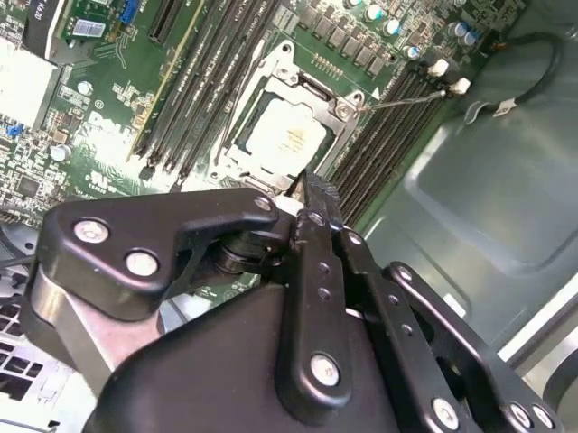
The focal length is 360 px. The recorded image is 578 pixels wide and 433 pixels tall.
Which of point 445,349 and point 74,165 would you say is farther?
point 74,165

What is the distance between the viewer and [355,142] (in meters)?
0.250

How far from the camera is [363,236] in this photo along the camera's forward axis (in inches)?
10.99

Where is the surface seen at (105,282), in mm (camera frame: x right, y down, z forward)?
(-34, 13, 67)

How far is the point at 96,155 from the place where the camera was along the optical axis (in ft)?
0.766

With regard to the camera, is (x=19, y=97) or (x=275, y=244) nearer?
(x=275, y=244)

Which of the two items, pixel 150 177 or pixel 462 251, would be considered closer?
pixel 462 251

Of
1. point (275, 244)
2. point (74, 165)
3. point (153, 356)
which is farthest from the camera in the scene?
point (74, 165)

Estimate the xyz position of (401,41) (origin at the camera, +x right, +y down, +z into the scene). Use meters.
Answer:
(0.073, -0.111, 0.229)

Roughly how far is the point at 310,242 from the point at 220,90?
0.151 metres

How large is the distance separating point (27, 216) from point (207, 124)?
0.141 m

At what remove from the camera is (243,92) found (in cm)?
22.7

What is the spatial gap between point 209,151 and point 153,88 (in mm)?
51

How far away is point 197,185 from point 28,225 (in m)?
0.121

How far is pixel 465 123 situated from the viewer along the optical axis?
0.772 feet

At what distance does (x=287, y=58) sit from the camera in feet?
0.728

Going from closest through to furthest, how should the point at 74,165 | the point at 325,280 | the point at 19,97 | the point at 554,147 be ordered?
the point at 325,280, the point at 554,147, the point at 19,97, the point at 74,165

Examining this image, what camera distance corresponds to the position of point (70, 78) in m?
0.213

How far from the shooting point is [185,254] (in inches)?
3.77

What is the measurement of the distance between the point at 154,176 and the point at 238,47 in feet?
0.330

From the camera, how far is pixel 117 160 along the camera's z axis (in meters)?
0.237

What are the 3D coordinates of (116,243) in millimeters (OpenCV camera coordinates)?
(-35, 6, 73)
